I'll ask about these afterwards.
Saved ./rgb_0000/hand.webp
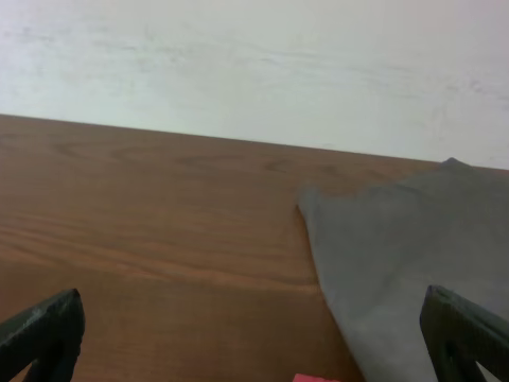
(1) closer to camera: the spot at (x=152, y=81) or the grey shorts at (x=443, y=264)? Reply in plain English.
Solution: Closer: the grey shorts at (x=443, y=264)
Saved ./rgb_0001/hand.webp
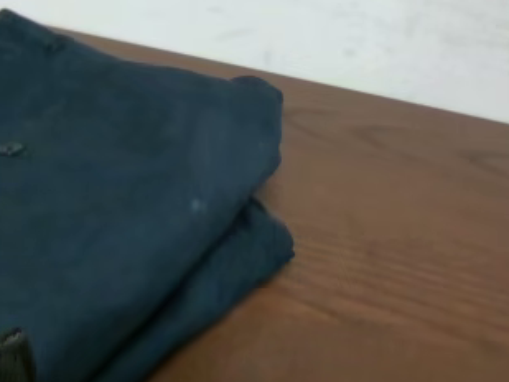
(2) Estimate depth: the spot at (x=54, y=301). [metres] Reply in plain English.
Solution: Looks like 0.21 m.
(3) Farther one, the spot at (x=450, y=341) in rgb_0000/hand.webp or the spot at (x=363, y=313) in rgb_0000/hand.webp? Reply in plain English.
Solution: The spot at (x=363, y=313) in rgb_0000/hand.webp is more distant.
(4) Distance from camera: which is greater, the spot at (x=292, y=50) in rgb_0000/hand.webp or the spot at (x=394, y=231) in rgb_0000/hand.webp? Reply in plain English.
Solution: the spot at (x=292, y=50) in rgb_0000/hand.webp
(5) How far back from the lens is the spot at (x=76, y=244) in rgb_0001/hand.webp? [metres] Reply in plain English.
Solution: Maybe 0.24 m.
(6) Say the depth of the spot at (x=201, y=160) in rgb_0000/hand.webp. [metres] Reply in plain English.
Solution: It's about 0.53 m away.
